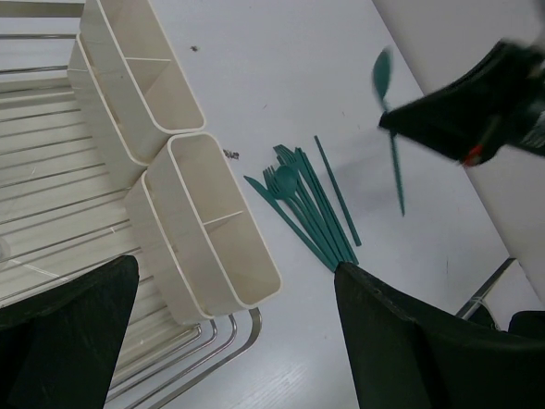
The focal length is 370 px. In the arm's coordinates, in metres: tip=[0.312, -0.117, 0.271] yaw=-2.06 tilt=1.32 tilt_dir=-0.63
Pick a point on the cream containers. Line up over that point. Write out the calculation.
Cream containers: at (202, 231)
Going straight down, the gripper lands at: (120, 330)
Error right in the image ≈ 0.013 m
Error up in the image ≈ 0.044 m
Image right, in the arm's axes = (cos(yaw), sin(yaw)) = (cos(-2.06), sin(-2.06)) = (-0.470, -0.883)
Image up, in the arm's axes = (-sin(yaw), cos(yaw)) = (0.883, -0.470)
Move = error right · image right + error up · image up = 0.013 · (-0.470, -0.883) + 0.044 · (0.883, -0.470) = (0.033, -0.032) m
Target = tip + move = (0.312, -0.117) + (0.033, -0.032) = (0.345, -0.149) m
Length of the move = √(0.033² + (-0.032)²) = 0.046 m
Already lined up (within 0.02 m)? 0.046 ≥ 0.02, so no
